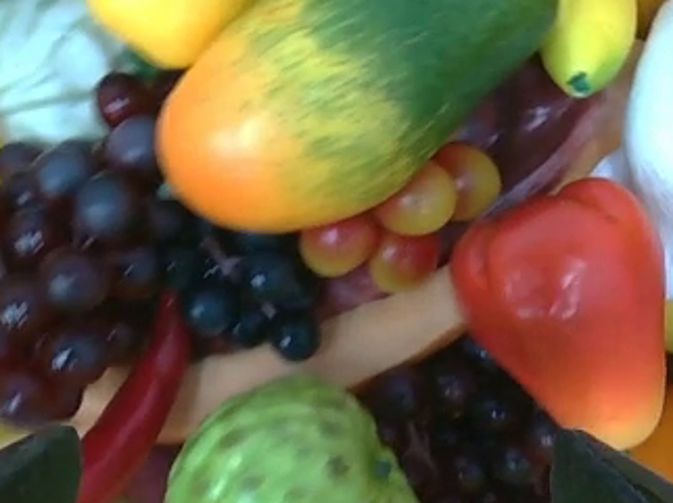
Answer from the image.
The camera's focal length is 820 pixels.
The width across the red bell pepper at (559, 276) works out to 2 inches.
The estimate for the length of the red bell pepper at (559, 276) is 3 inches.
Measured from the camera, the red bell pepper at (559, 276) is 9 inches away.
